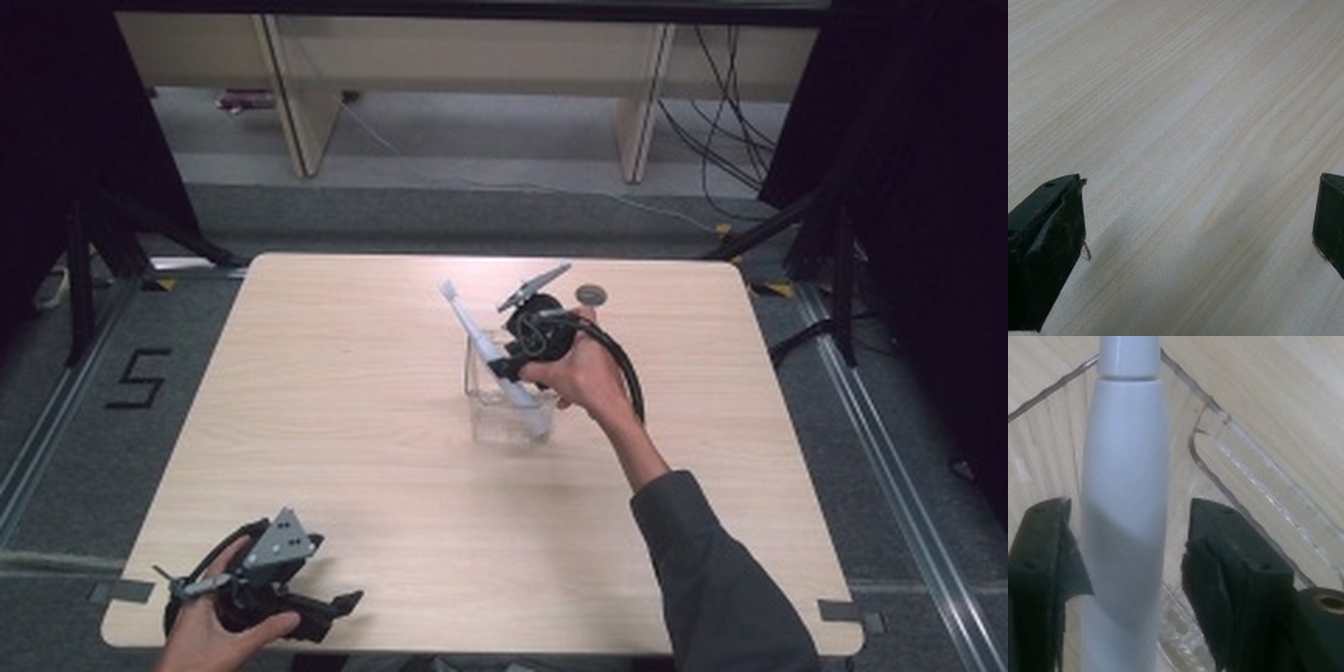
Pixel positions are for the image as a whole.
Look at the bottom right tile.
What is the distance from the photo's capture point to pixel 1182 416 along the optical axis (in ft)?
0.81

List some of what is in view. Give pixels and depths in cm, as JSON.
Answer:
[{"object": "toothbrush handle", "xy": [1125, 495], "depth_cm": 8.6}]

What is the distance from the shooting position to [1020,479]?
0.705ft

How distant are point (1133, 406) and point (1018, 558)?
0.118ft

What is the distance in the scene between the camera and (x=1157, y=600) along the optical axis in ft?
0.32

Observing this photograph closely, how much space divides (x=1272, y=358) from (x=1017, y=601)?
24.2 centimetres

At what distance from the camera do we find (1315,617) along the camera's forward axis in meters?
0.07

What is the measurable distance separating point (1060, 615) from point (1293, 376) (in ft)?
0.77

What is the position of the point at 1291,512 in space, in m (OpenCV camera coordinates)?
(0.057, 0.005, 0.235)

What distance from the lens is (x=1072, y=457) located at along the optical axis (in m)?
0.23

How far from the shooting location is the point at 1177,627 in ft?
0.66

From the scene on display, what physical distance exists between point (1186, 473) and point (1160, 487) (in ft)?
0.48

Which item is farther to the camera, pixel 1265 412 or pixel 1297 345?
pixel 1297 345

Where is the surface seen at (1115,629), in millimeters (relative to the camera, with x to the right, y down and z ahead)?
(-13, 28, 94)

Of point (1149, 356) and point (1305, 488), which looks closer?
point (1149, 356)

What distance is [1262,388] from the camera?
26.2 cm

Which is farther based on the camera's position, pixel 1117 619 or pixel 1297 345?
pixel 1297 345

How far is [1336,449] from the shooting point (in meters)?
0.26
